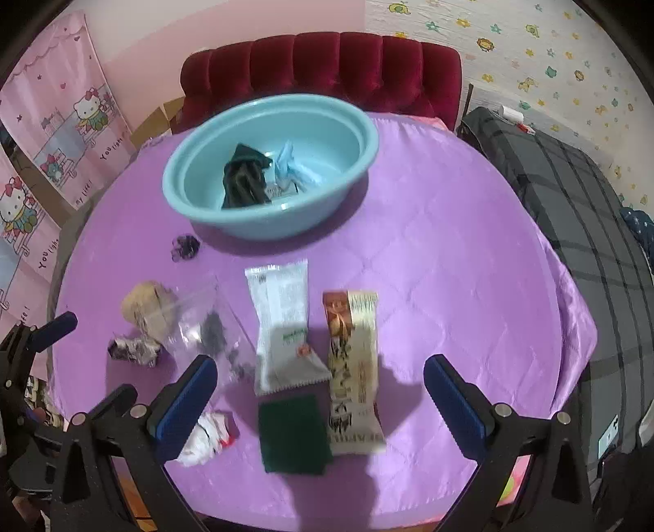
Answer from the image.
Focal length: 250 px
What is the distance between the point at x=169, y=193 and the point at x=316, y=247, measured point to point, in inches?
Roughly 7.4 inches
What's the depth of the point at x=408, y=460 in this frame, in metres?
Roughly 0.188 metres
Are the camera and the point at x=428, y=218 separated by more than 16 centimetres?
Yes
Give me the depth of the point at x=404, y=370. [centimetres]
Roughly 22.7 centimetres
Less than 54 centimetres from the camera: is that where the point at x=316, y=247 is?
Yes
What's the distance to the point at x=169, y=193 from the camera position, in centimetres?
Roughly 23.0 centimetres
